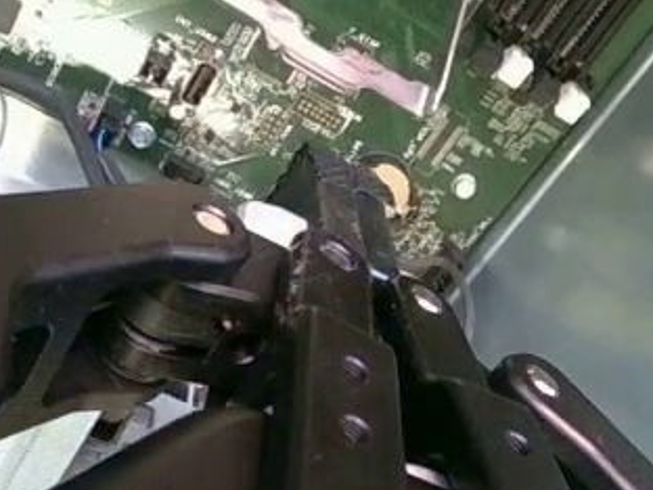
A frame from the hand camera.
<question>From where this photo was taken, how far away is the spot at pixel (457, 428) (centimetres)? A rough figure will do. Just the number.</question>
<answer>10</answer>
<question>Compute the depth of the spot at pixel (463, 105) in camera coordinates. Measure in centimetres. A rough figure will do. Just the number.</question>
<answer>25</answer>
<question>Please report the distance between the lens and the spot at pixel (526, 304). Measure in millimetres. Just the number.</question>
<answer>241</answer>
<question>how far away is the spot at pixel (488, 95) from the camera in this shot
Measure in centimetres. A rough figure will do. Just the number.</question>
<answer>25</answer>
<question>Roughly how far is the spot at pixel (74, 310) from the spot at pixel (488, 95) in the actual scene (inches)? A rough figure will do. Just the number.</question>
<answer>7</answer>
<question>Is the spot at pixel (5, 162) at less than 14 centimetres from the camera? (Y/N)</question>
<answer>N.</answer>
